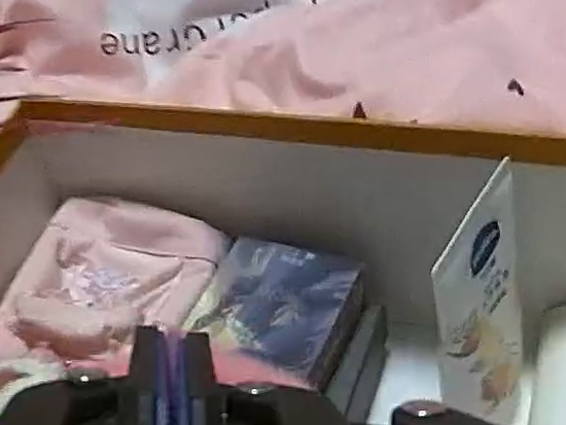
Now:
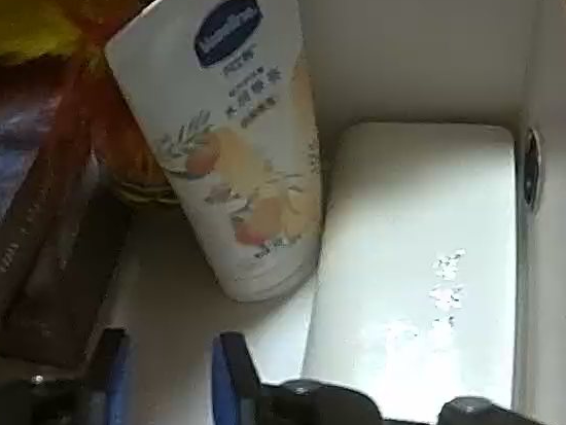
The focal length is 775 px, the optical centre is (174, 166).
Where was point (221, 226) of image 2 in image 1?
[474, 387]
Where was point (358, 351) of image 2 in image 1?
out of view
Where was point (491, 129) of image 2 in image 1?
out of view
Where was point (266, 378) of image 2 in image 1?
out of view
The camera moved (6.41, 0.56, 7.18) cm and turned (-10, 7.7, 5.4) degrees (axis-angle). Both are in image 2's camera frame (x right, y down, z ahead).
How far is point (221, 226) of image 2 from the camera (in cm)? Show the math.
Match in image 1: (474, 387)
Lens distortion: too large to triangulate
Estimated depth ≈ 20.3 cm
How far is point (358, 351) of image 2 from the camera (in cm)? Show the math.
Match in image 1: out of view, so can't triangulate
Estimated depth ≈ 19.4 cm
